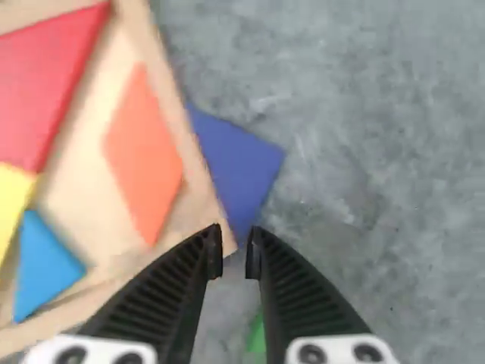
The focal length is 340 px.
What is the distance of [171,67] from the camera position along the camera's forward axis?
0.149m

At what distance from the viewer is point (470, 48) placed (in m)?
0.174

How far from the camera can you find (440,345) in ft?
0.674

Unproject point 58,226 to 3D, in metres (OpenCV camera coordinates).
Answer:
(-0.079, 0.021, 0.152)

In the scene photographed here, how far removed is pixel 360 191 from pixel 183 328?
122 millimetres

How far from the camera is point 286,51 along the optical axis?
0.519 ft

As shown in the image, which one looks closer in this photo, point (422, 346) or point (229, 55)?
point (229, 55)

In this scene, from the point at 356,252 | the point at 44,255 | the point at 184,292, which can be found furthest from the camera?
the point at 356,252

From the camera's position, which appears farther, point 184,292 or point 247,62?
point 247,62

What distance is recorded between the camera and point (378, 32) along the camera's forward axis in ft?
0.539

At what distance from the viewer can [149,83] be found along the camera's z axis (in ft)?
0.478

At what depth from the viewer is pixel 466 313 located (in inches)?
8.05

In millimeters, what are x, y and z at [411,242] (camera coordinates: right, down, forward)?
(94, 35, 188)

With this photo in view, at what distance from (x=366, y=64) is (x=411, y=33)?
28 mm

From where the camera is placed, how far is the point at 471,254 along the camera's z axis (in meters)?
0.196

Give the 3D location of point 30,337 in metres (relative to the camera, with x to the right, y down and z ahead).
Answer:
(-0.094, 0.072, 0.155)

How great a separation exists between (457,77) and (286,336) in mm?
165

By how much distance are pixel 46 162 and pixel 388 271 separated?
17.7cm

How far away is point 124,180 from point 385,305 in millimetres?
155

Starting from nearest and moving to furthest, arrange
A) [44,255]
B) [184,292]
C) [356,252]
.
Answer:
[184,292] < [44,255] < [356,252]

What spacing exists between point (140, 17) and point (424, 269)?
192 millimetres

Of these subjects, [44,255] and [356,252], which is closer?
[44,255]

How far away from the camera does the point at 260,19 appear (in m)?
0.154
